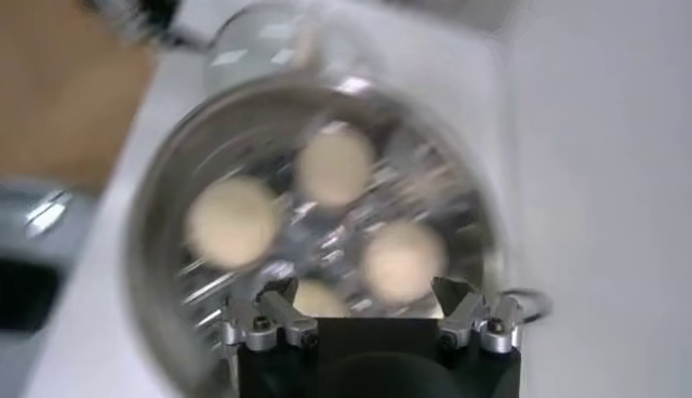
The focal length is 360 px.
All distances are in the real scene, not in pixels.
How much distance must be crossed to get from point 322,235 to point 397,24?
50.8 cm

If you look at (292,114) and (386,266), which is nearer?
(386,266)

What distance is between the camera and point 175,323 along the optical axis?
286 mm

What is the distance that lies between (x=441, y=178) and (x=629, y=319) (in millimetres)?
453

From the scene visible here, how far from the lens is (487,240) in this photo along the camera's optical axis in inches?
11.81

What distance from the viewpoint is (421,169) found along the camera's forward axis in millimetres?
352

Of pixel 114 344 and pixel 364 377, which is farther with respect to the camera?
pixel 114 344

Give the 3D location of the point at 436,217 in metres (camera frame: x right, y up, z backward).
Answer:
(0.083, -0.017, -0.340)

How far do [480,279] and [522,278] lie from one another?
29.0 cm

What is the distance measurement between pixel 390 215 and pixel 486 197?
90 mm

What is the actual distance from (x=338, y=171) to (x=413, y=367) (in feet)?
0.756

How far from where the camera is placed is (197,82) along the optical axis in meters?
0.551

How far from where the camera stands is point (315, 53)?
1.797 feet

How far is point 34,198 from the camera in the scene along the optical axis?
0.948m

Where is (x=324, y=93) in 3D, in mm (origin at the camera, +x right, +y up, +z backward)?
(-24, 103, -341)

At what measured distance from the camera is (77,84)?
1.305 metres

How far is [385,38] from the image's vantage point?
2.142ft

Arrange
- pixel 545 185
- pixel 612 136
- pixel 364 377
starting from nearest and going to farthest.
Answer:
pixel 364 377 < pixel 545 185 < pixel 612 136

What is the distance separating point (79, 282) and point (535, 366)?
59.4 centimetres

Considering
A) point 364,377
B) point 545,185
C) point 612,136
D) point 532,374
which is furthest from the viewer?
point 612,136

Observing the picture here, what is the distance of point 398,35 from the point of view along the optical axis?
0.664 meters

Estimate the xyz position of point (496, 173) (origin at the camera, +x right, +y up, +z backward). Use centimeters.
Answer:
(25.1, 4.6, -60.4)

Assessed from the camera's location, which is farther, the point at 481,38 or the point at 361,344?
the point at 481,38
